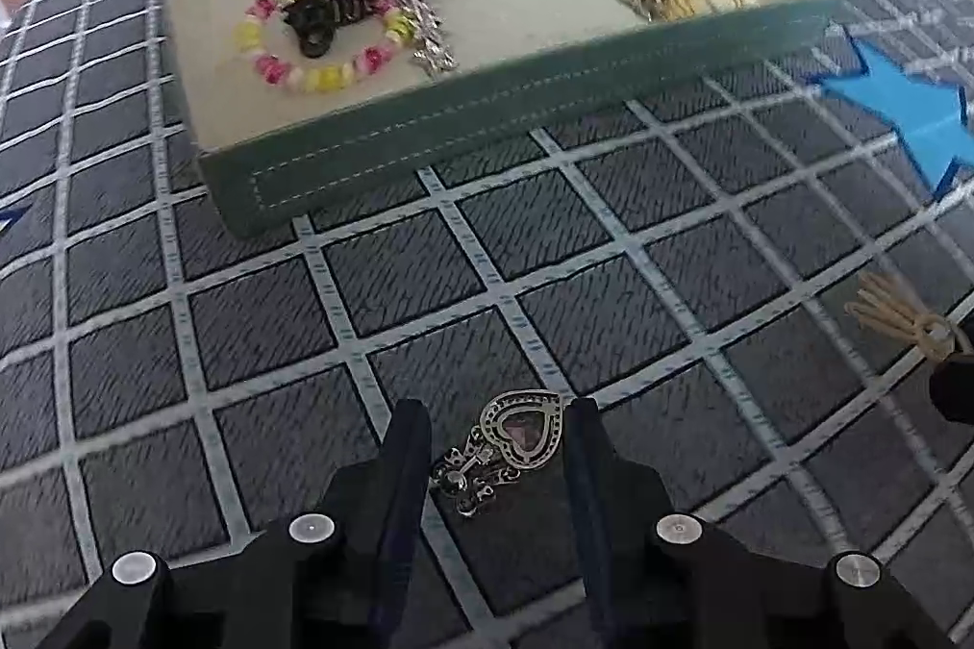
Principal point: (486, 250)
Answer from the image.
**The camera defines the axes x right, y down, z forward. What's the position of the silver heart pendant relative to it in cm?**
0.7, 4.0, 13.6

